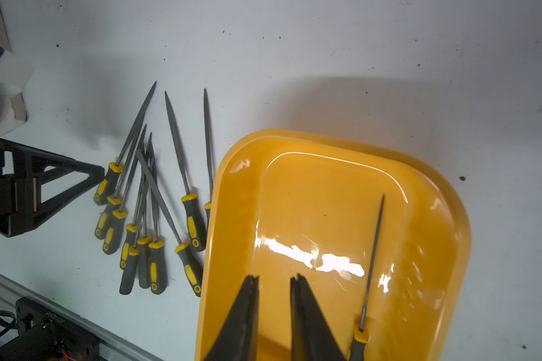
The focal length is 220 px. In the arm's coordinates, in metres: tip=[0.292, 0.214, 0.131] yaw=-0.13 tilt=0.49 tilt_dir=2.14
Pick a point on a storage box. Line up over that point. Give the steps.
Storage box: pixel (311, 205)
Spot straight below the gripper: (313, 206)
Error right in the picture ≈ -0.002 m
Error up in the picture ≈ 0.002 m
Picture right, in the arm's axes = (cos(yaw), sin(yaw)) = (cos(-0.13), sin(-0.13)) = (0.992, -0.130)
Picture up, in the arm's axes = (-sin(yaw), cos(yaw)) = (0.130, 0.992)
Move = error right · picture right + error up · picture up = -0.002 · (0.992, -0.130) + 0.002 · (0.130, 0.992) = (-0.002, 0.002) m
Target = tip + move = (0.292, 0.214) + (-0.002, 0.002) = (0.290, 0.216) m
Distance to move = √((-0.002)² + 0.002²) = 0.003 m
Lined up to begin with (within 0.02 m)? 0.003 < 0.02, so yes
